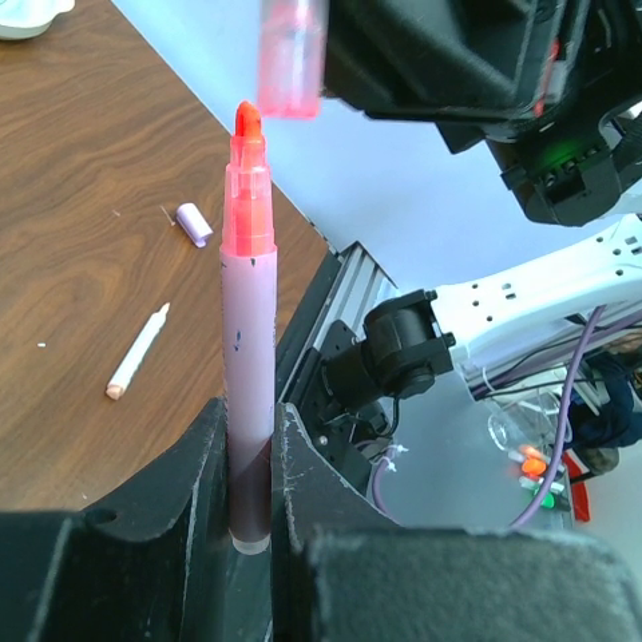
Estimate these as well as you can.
A gripper closing on the pen at [248, 253] needs an opening of about 0.010 meters.
